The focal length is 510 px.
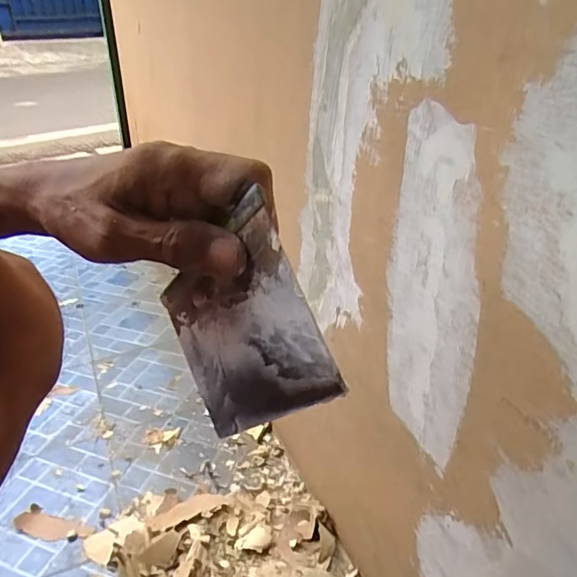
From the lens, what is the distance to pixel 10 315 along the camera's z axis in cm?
32.2

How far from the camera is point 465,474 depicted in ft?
1.184

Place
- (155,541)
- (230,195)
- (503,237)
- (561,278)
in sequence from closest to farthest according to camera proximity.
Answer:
(230,195)
(561,278)
(503,237)
(155,541)

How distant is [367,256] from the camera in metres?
0.421

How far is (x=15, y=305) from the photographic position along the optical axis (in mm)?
324

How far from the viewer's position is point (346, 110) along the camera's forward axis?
40.2 centimetres

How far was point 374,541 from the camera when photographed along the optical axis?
20.91 inches

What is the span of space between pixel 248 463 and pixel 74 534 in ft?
0.764

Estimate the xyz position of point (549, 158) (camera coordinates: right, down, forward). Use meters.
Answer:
(0.125, -0.062, 0.244)

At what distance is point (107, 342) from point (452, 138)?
0.855 metres

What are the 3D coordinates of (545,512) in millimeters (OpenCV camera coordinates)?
(150, 130, 297)

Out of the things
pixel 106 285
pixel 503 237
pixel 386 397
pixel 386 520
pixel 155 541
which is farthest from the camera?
pixel 106 285

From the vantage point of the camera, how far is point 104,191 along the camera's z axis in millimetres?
224

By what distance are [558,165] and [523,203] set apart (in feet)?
0.090

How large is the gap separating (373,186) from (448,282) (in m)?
0.103

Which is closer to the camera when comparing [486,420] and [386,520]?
[486,420]

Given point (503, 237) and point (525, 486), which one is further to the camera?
point (525, 486)

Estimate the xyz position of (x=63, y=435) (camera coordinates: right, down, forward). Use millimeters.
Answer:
(-344, 224, 780)

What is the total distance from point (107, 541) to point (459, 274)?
541 millimetres

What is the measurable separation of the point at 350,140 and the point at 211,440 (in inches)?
20.79

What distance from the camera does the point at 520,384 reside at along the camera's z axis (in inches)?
11.47

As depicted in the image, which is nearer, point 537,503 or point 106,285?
point 537,503

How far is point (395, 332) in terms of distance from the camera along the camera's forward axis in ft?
1.327
